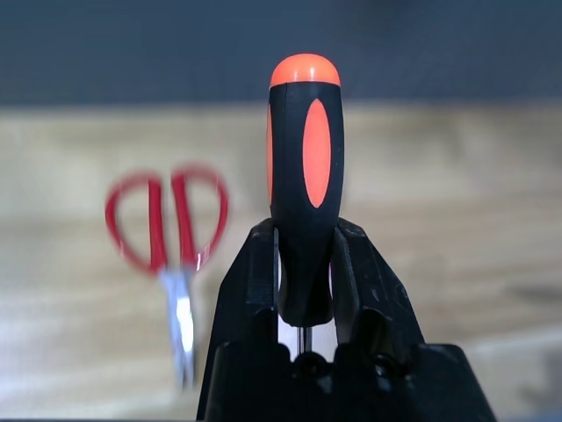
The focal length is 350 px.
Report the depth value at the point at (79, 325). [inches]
9.2 in.
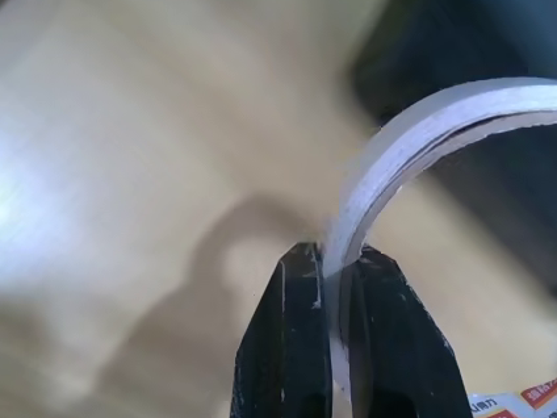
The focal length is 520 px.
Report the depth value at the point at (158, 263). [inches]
6.5 in.
